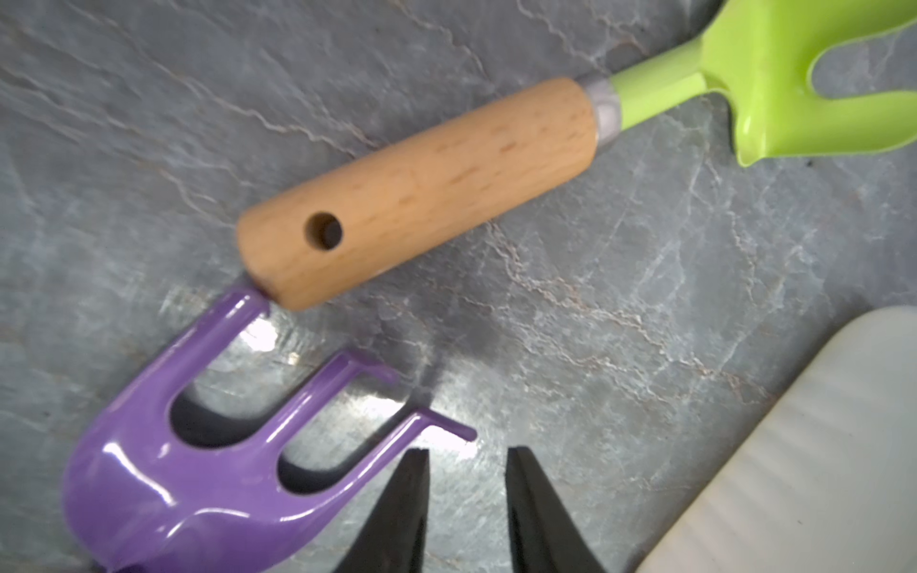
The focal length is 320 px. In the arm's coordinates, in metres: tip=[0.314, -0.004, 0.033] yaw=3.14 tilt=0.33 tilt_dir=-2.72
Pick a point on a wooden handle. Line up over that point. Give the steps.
Wooden handle: at (326, 235)
Where the gripper would land: (444, 414)
Error right in the picture ~ -0.029 m
Error up in the picture ~ 0.066 m
Picture right, in the arm's axes = (cos(yaw), sin(yaw)) = (cos(3.14), sin(3.14)) = (-1.000, 0.002)
Picture up, in the arm's axes = (-sin(yaw), cos(yaw)) = (-0.002, -1.000)
Move = error right * picture right + error up * picture up = -0.029 * (-1.000, 0.002) + 0.066 * (-0.002, -1.000) = (0.029, -0.066) m
New position = tip + move = (0.314, -0.004) + (0.029, -0.066) = (0.343, -0.070) m
Length of the move = sqrt(0.029**2 + (-0.066)**2) = 0.072 m
Lined up already (within 0.02 m)? 0.072 >= 0.02, so no
